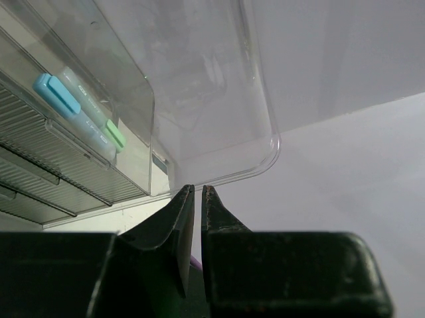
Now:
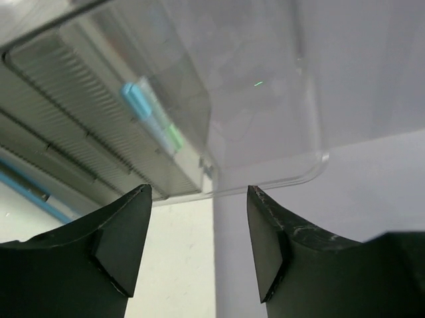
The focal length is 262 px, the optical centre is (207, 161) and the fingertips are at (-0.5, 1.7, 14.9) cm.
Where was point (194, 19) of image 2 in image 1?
out of view
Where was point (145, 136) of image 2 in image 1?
[74, 139]
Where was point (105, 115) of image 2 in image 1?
[14, 120]
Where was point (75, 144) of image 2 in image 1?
out of view
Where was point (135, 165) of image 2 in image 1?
[64, 173]
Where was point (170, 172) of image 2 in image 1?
[111, 176]
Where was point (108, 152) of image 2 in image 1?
[25, 161]
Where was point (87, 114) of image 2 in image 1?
out of view
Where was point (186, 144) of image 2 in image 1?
[131, 141]
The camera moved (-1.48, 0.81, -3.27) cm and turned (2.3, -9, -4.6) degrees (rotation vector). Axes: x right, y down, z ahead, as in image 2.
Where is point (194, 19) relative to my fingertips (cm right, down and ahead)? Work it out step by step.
Match in image 1: out of view, so can't triangulate
Depth by eye ≈ 32.7 cm
Right of the camera ≈ -1.6 cm
Down from the camera ≈ -18.0 cm
Offset = (right, down, depth) - fingertips = (-1.6, -18.0, 32.7) - (-0.5, 1.7, 14.9) = (-1.1, -19.7, 17.8) cm
Would closing now pinch that exact spot? no
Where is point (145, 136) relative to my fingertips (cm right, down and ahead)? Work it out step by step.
Match in image 1: (74, 139)
Lens distortion: too large to triangulate
Depth by eye ≈ 25.8 cm
Right of the camera = (x - centre x) × depth / focal length = (145 - 207) × 25.8 / 262 = -6.1 cm
Down from the camera = (y - centre y) × depth / focal length = (136 - 161) × 25.8 / 262 = -2.5 cm
Offset = (right, down, depth) - fingertips = (-6.1, -2.5, 25.8) - (-0.5, 1.7, 14.9) = (-5.6, -4.2, 10.9) cm
Would closing now pinch that exact spot? no
